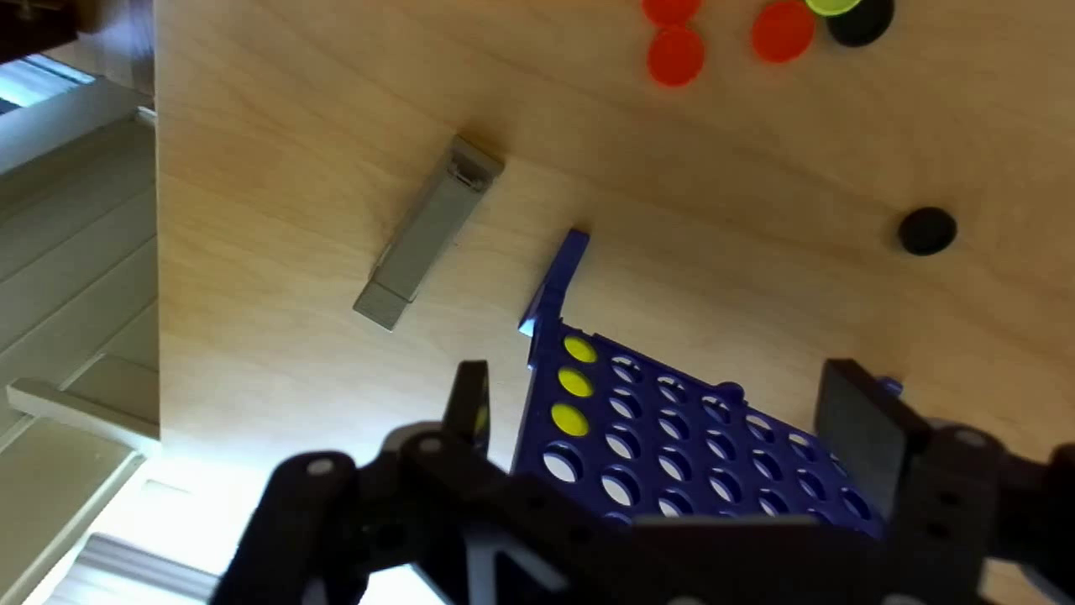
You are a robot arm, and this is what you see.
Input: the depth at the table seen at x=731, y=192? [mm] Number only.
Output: 395
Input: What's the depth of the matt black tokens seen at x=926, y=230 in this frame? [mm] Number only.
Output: 385
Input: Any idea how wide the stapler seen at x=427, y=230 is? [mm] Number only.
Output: 33
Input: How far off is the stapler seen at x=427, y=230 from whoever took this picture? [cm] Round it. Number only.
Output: 39
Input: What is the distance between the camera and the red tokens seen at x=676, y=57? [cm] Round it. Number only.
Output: 35
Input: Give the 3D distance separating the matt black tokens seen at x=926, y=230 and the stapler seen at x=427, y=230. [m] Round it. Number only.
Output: 0.31
